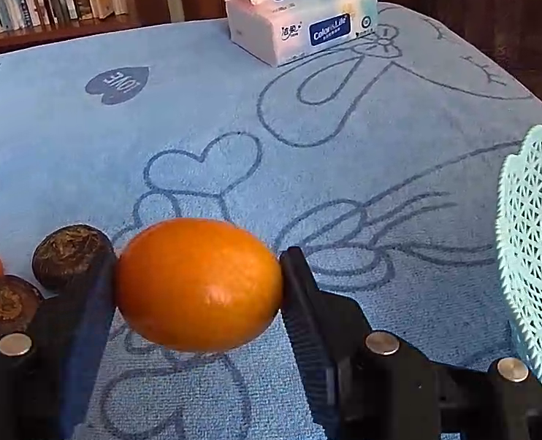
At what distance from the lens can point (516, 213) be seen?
0.179 m

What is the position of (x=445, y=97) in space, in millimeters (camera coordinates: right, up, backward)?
(139, 89, -323)

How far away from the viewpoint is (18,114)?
0.353 meters

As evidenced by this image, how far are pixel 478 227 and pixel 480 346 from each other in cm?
7.5

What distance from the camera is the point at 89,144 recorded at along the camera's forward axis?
311 millimetres

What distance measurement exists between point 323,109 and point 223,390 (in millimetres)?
217

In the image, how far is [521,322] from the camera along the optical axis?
0.115 meters

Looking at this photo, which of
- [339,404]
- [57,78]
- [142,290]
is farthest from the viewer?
[57,78]

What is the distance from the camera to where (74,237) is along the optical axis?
0.212 m

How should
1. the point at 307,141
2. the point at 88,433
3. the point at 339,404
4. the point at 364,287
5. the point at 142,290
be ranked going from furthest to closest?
the point at 307,141 → the point at 364,287 → the point at 88,433 → the point at 142,290 → the point at 339,404

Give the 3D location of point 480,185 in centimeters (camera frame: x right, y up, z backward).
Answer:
(12.8, 1.6, -25.2)

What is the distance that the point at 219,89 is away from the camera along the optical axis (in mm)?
357

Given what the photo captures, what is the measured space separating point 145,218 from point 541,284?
21.4 cm

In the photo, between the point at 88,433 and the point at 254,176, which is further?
the point at 254,176

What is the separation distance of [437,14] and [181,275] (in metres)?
1.165

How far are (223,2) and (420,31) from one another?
3.346 ft

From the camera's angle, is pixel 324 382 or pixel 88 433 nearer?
pixel 324 382

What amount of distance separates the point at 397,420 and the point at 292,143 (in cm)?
24.3

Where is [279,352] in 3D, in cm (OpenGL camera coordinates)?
(0.5, -5.7, -18.6)

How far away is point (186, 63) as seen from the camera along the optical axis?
1.323 ft

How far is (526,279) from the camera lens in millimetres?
175

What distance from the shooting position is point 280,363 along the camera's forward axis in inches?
7.19

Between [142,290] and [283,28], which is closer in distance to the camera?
[142,290]
